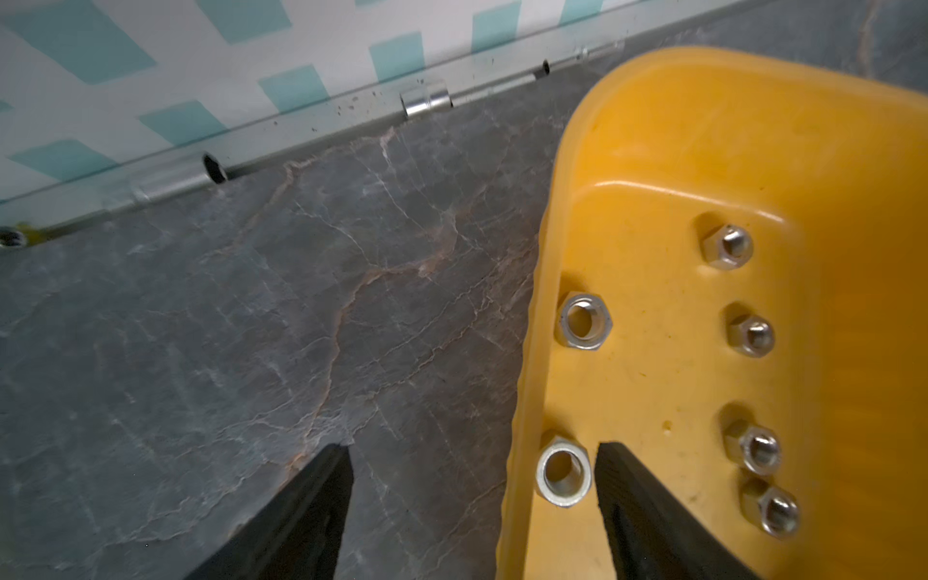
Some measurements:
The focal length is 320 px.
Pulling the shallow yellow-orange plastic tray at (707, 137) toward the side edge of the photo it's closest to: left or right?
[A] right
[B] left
A
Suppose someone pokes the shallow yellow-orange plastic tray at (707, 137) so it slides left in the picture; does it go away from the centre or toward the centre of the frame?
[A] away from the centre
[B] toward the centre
B
